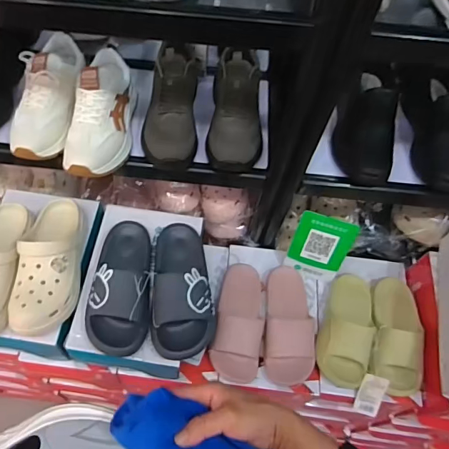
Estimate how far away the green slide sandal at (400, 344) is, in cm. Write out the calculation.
Opposite edges: (398, 278), (394, 396)
True span across the line of sight ≈ 23.4 cm
Span in the image = √((398 - 394)² + (396 - 278)²) = 118 px
Focal length ≈ 410 px
Distance = focal length × true span / span in the image = 410 × 23.4 / 118 = 81.3 cm
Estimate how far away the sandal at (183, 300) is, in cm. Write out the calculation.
Opposite edges: (180, 222), (180, 361)
True span across the line of sight ≈ 24.9 cm
Span in the image = 361 - 222 = 139 px
Distance = focal length × true span / span in the image = 410 × 24.9 / 139 = 73.4 cm
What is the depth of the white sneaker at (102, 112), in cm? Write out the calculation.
Opposite edges: (112, 47), (85, 177)
True span across the line of sight ≈ 23.3 cm
Span in the image = √((112 - 85)² + (177 - 47)²) = 133 px
Distance = focal length × true span / span in the image = 410 × 23.3 / 133 = 71.8 cm
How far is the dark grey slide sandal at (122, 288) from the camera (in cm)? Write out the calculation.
Opposite edges: (122, 221), (118, 357)
True span across the line of sight ≈ 24.4 cm
Span in the image = √((122 - 118)² + (357 - 221)²) = 136 px
Distance = focal length × true span / span in the image = 410 × 24.4 / 136 = 73.6 cm
